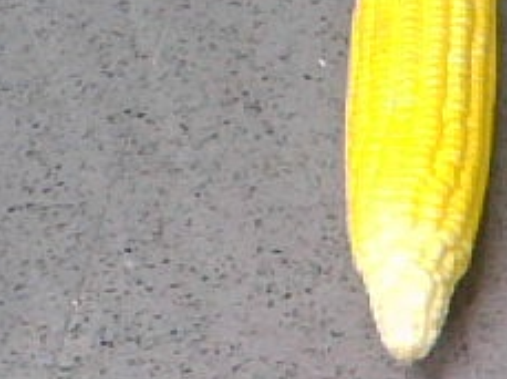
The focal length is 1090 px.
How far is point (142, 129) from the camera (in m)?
0.390
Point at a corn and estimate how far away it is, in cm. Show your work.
Pixel: (421, 103)
Endpoints: (345, 124), (493, 134)
Size in the image = sqrt((493 - 345)**2 + (134 - 124)**2) = 148 px
True size ~ 4.7 cm
Distance from the camera = focal length * true size / size in the image = 1090 * 4.7 / 148 = 34.6 cm
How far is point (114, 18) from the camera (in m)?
0.426
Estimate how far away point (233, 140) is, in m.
0.387
